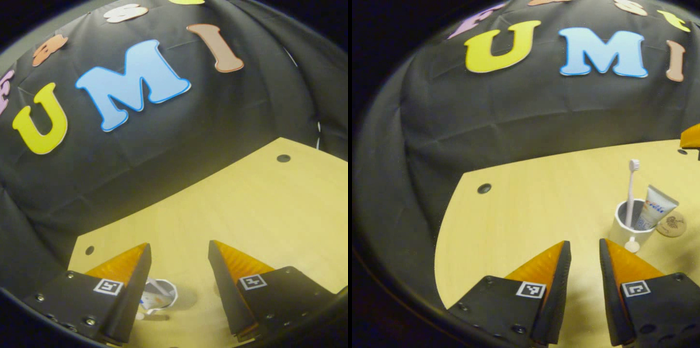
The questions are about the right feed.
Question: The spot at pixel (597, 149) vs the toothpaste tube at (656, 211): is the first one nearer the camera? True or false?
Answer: false

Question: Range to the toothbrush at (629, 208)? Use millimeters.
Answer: 228 millimeters

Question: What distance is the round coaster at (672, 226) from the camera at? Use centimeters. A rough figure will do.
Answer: 23 centimeters

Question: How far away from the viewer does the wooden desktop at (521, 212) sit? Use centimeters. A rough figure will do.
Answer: 43 centimeters

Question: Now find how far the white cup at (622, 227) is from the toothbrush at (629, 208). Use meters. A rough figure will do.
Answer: 0.05 meters

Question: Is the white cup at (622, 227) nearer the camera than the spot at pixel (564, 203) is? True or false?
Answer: true

